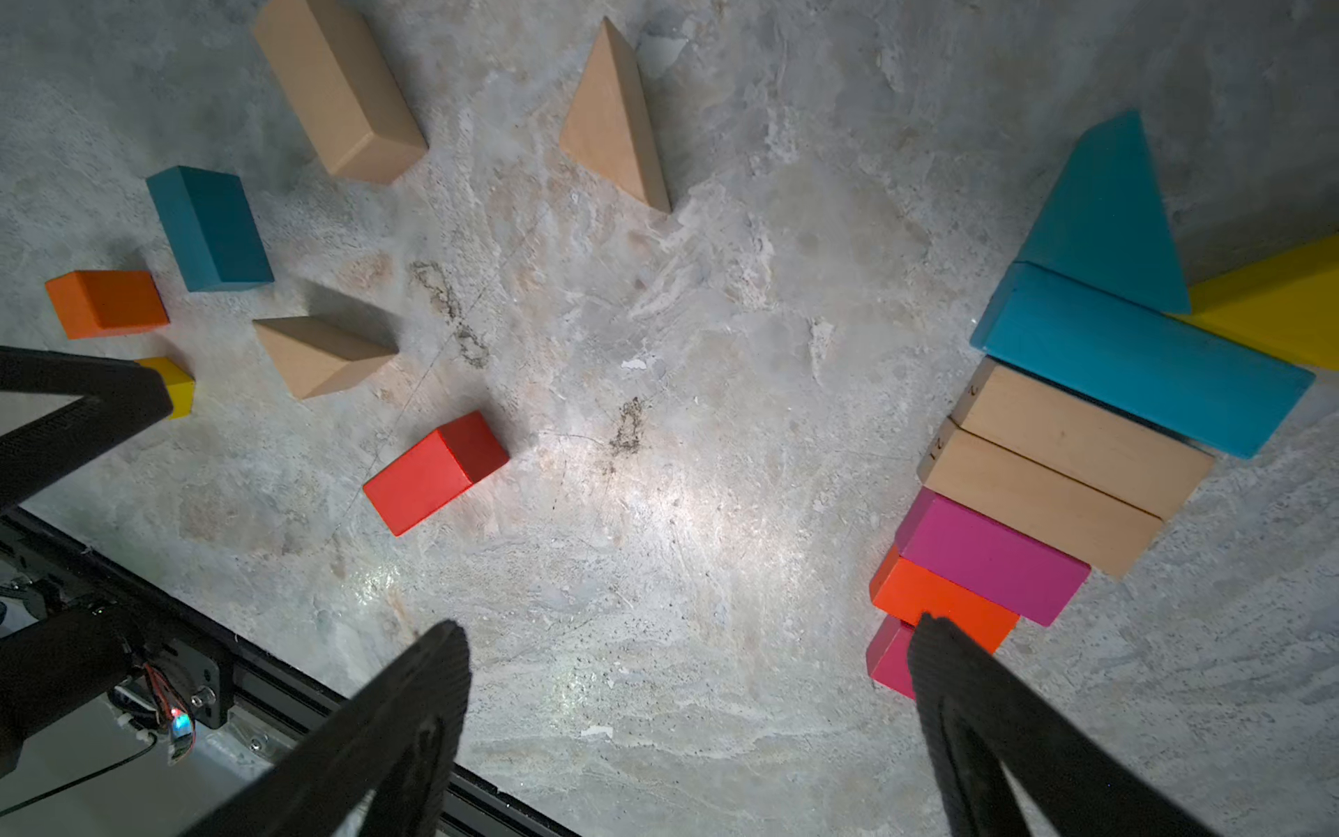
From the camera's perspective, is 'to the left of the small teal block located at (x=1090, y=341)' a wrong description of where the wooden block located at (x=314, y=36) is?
No.

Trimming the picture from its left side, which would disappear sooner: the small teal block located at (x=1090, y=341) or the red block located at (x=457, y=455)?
The red block.

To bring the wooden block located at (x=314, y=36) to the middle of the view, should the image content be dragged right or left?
Right.

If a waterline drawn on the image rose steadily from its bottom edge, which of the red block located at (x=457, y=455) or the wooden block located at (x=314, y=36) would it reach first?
The red block.

